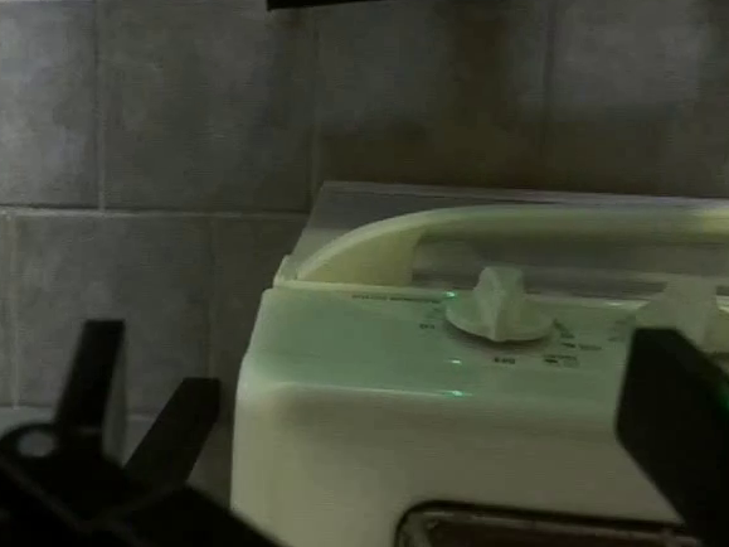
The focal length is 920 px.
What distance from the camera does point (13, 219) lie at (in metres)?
0.76

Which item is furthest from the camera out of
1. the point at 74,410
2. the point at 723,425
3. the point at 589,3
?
the point at 589,3

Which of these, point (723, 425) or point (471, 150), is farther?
point (471, 150)

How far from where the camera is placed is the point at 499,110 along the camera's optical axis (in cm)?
74.4

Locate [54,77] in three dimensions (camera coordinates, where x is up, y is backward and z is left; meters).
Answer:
(0.165, -0.743, 0.259)

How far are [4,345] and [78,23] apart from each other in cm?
29.0

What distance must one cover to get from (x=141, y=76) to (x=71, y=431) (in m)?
0.67

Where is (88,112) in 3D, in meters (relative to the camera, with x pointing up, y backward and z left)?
(0.135, -0.748, 0.231)

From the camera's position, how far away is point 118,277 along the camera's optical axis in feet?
2.53

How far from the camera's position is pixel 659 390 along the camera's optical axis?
0.524ft

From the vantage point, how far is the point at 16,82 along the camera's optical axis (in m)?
0.74

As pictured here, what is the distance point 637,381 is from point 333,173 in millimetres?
600

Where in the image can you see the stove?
(369, 449)

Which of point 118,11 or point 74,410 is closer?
point 74,410

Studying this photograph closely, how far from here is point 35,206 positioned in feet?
2.50

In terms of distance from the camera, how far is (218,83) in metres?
0.74

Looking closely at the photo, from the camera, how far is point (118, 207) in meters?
0.76

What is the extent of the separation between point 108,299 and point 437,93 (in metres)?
0.32
